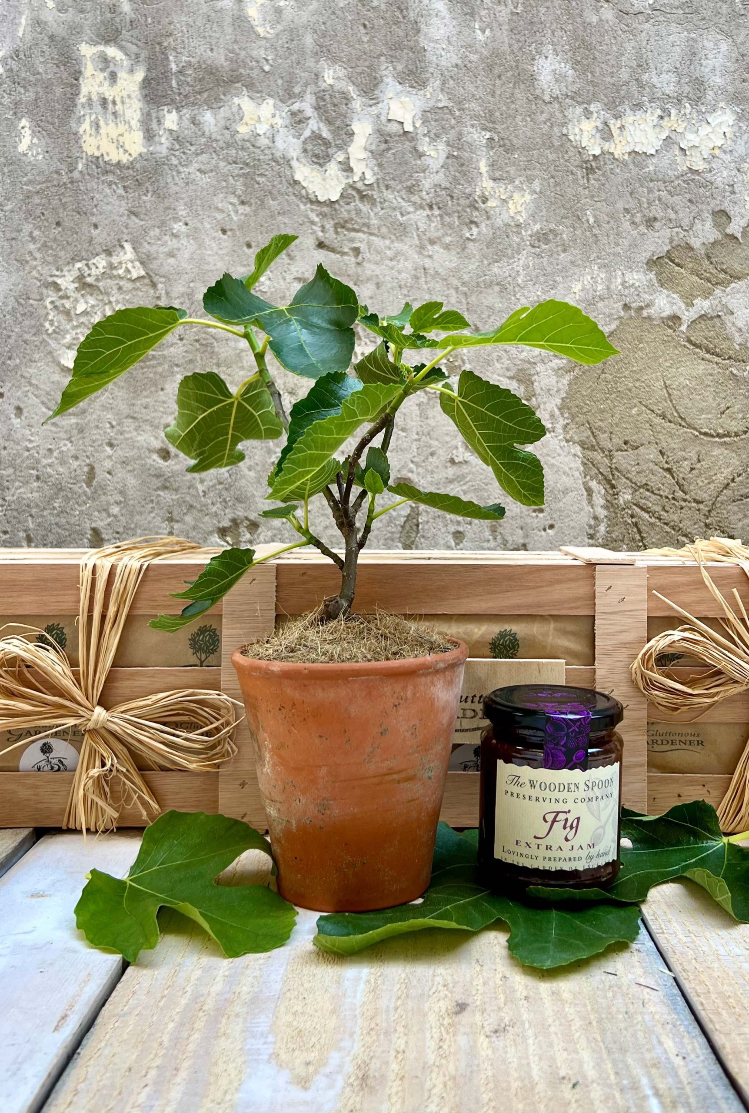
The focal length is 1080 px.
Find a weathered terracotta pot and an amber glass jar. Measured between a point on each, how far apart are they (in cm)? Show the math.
Weathered terracotta pot: at (352, 771), depth: about 50.0 cm
Amber glass jar: at (550, 787), depth: about 50.1 cm
Offset across the image: about 9.2 cm
Depth offset = 50.1 - 50.0 = 0.1 cm
Straight-line distance = sqrt(offset across the image^2 + depth offset^2) = sqrt(9.2^2 + 0.1^2) = 9.2 cm
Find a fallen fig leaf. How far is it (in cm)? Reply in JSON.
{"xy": [483, 911], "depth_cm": 49.8}
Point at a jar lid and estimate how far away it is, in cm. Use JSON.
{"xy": [551, 707], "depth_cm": 51.3}
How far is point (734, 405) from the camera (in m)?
0.769
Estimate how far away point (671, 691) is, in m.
0.589
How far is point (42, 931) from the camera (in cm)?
49.6
